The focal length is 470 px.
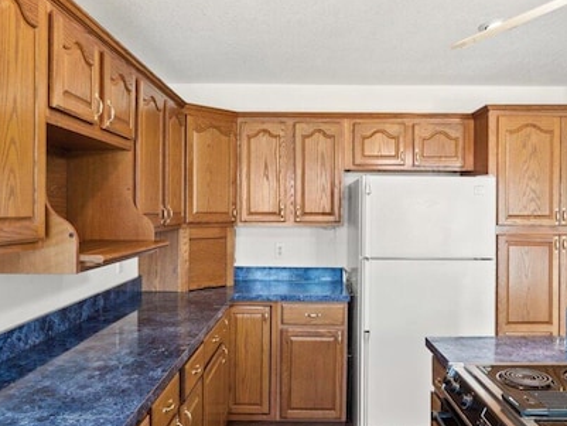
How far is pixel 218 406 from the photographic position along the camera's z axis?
2.52 meters

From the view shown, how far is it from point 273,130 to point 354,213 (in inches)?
32.5

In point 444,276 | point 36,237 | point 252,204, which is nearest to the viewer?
point 36,237

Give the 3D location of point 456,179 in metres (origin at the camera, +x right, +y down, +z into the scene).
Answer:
(1.05, -0.21, 2.78)

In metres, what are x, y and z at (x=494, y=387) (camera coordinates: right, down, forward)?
(0.64, 0.53, 1.38)

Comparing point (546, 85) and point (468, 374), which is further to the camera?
point (546, 85)

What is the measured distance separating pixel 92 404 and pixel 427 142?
2.72 m

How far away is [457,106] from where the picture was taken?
3.50 meters

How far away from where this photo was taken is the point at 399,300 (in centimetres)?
279

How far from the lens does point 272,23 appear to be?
239 cm

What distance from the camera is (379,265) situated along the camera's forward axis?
110 inches

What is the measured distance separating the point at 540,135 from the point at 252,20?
196 centimetres

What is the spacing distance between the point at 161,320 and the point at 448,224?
173 centimetres

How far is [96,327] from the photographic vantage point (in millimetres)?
2220

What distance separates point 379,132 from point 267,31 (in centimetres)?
117

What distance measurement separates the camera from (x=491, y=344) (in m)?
1.85

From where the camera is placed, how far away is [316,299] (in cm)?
301

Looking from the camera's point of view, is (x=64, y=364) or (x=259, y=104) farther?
(x=259, y=104)

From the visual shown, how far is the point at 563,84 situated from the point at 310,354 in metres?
2.73

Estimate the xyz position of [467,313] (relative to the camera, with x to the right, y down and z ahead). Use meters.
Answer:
(1.12, 0.61, 2.77)

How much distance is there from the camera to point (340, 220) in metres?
3.31

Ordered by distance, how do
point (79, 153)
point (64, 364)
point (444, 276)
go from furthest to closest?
point (444, 276)
point (79, 153)
point (64, 364)
